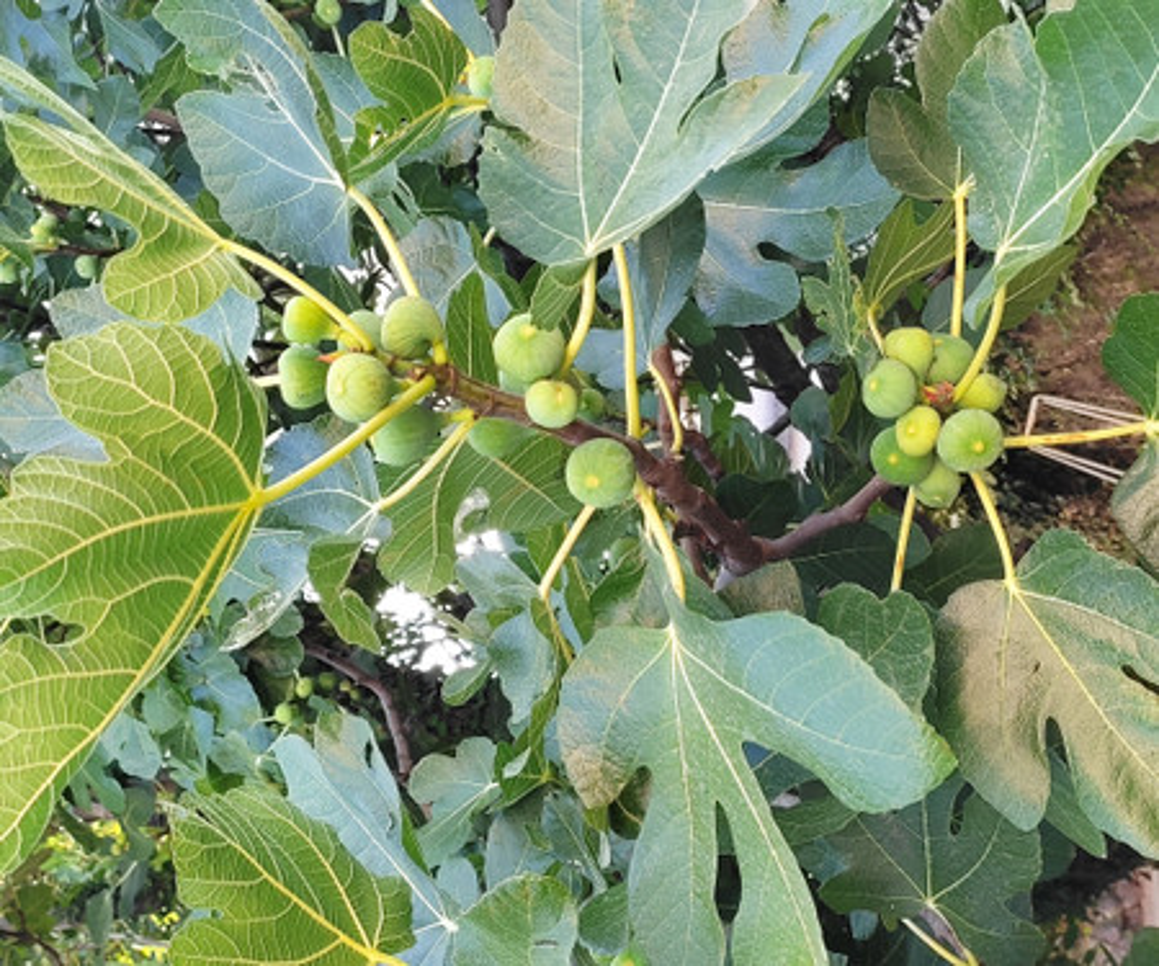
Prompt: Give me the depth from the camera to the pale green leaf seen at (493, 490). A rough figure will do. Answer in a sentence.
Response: The picture puts the pale green leaf seen at (493, 490) at a depth of 871mm.

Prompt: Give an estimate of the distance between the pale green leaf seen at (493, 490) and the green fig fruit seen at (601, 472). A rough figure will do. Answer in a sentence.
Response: Taking depth into account, the pale green leaf seen at (493, 490) and the green fig fruit seen at (601, 472) are 119mm apart.

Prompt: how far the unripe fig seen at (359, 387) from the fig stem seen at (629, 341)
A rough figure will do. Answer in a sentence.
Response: The actual distance between the unripe fig seen at (359, 387) and the fig stem seen at (629, 341) is close to 137mm.

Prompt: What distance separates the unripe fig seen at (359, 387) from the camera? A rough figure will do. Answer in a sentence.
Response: The picture puts the unripe fig seen at (359, 387) at a depth of 709mm.

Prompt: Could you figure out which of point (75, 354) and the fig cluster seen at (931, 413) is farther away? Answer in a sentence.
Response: Comparing point (75, 354) with the fig cluster seen at (931, 413), the object at greater depth is the fig cluster seen at (931, 413).

